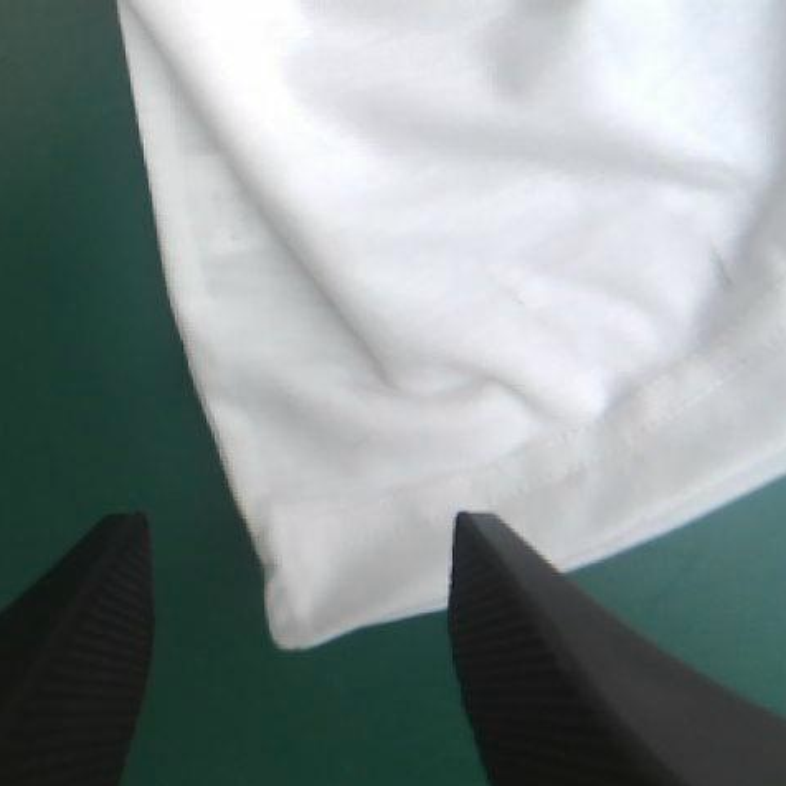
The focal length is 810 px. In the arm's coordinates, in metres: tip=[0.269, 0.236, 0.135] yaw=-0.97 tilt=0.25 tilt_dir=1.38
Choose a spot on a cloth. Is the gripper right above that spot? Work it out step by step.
Cloth: at (487, 246)
Going straight down, the gripper lands at: (335, 463)
Error right in the picture ≈ 0.028 m
Error up in the picture ≈ 0.046 m
Picture right, in the arm's axes = (cos(yaw), sin(yaw)) = (cos(-0.97), sin(-0.97)) = (0.565, -0.825)
Picture up, in the arm's axes = (-sin(yaw), cos(yaw)) = (0.825, 0.565)
Move = error right · picture right + error up · picture up = 0.028 · (0.565, -0.825) + 0.046 · (0.825, 0.565) = (0.054, 0.003) m
Target = tip + move = (0.269, 0.236) + (0.054, 0.003) = (0.323, 0.239) m
Length of the move = √(0.054² + 0.003²) = 0.054 m
Lined up (within 0.02 m)? 0.054 ≥ 0.02, so no
